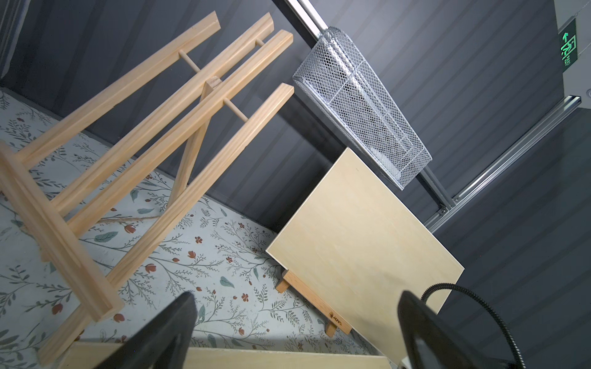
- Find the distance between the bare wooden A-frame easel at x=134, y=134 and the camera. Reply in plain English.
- I'd say 0.227 metres.
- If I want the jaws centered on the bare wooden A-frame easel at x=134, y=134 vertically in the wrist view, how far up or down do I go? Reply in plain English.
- It's 0.031 metres up.
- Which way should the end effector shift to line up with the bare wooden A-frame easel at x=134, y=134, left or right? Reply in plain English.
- From what I can see, left.
